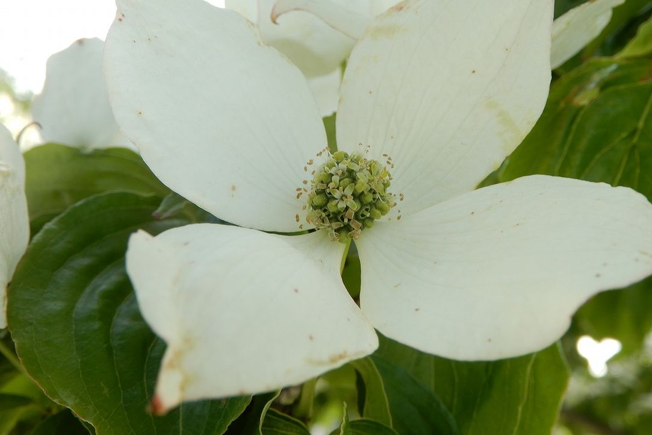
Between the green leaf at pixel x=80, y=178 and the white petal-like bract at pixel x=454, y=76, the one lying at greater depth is the green leaf.
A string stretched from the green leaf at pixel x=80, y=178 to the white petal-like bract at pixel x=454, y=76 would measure 6.4 centimeters.
